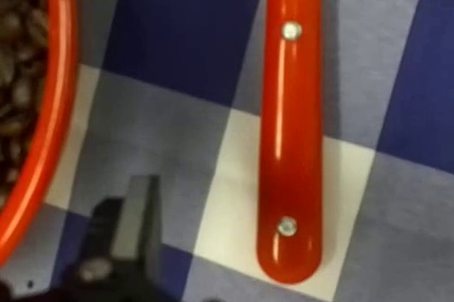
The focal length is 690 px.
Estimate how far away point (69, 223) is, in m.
0.204
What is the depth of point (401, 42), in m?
0.179
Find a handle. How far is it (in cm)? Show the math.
Position in the image: (288, 161)
Edge pixels: (261, 119), (321, 119)
Size in the image = 321 - 261 = 60 px
Real size ≈ 1.5 cm
Distance = focal length × real size / size in the image = 690 × 1.5 / 60 = 17.2 cm
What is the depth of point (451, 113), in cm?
17.7
